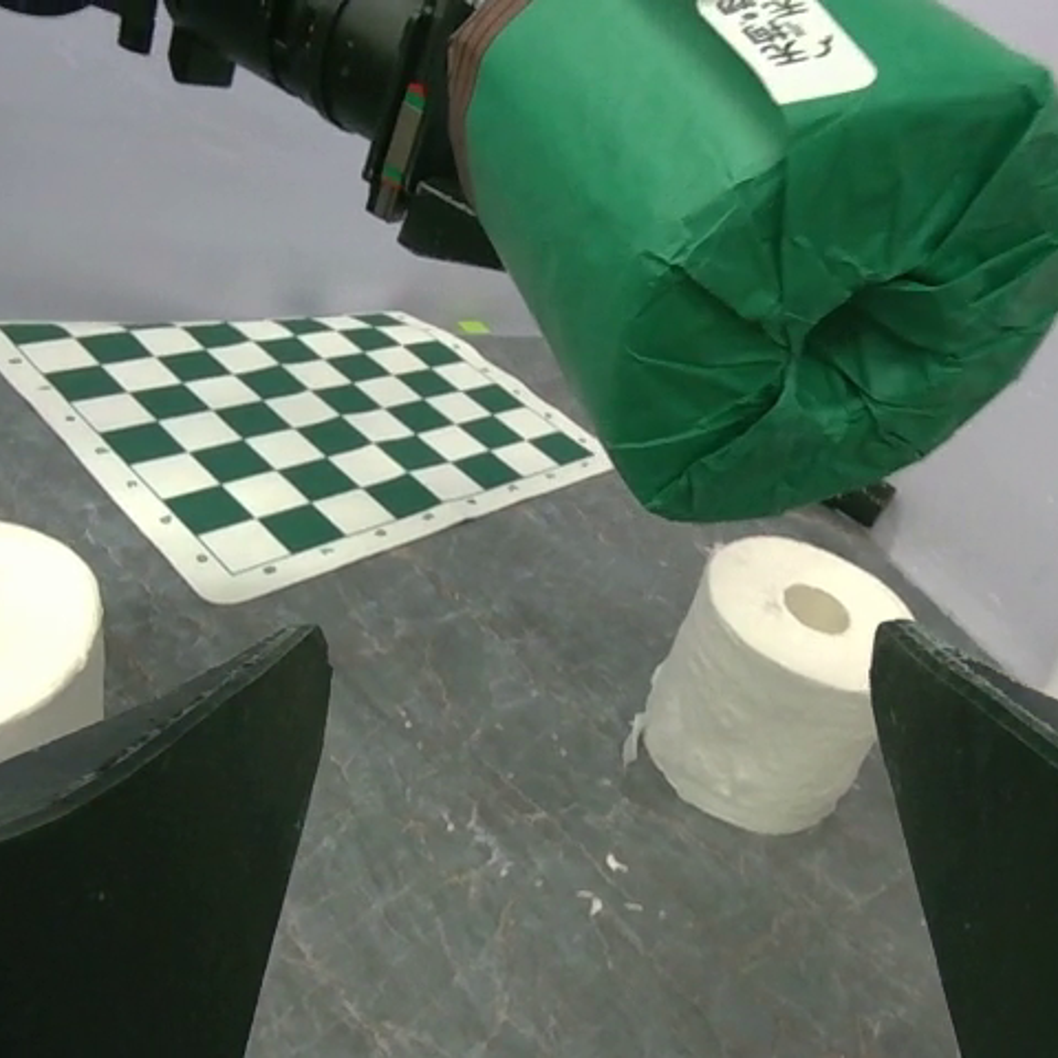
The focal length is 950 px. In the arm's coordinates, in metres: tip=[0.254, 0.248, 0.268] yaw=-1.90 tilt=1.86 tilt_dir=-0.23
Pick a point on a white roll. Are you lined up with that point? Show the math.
White roll: at (759, 732)
Going straight down, the gripper lands: below the picture
Error right in the picture ≈ 0.134 m
Error up in the picture ≈ 0.201 m
Picture right, in the arm's axes = (cos(yaw), sin(yaw)) = (cos(-1.90), sin(-1.90)) = (-0.323, -0.946)
Picture up, in the arm's axes = (-sin(yaw), cos(yaw)) = (0.946, -0.323)
Move = error right × picture right + error up × picture up = 0.134 × (-0.323, -0.946) + 0.201 × (0.946, -0.323) = (0.147, -0.192) m
Goal = tip + move = (0.254, 0.248) + (0.147, -0.192) = (0.401, 0.056) m
Length of the move = √(0.147² + (-0.192)²) = 0.242 m
Lined up (within 0.02 m)? 0.242 ≥ 0.02, so no
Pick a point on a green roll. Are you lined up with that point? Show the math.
Green roll: at (779, 186)
Going straight down, the gripper lands: below the picture
Error right in the picture ≈ 0.011 m
Error up in the picture ≈ 0.051 m
Picture right, in the arm's axes = (cos(yaw), sin(yaw)) = (cos(-1.90), sin(-1.90)) = (-0.323, -0.946)
Picture up, in the arm's axes = (-sin(yaw), cos(yaw)) = (0.946, -0.323)
Move = error right × picture right + error up × picture up = 0.011 × (-0.323, -0.946) + 0.051 × (0.946, -0.323) = (0.045, -0.027) m
Goal = tip + move = (0.254, 0.248) + (0.045, -0.027) = (0.299, 0.221) m
Length of the move = √(0.045² + (-0.027)²) = 0.052 m
Lined up (within 0.02 m)? 0.052 ≥ 0.02, so no
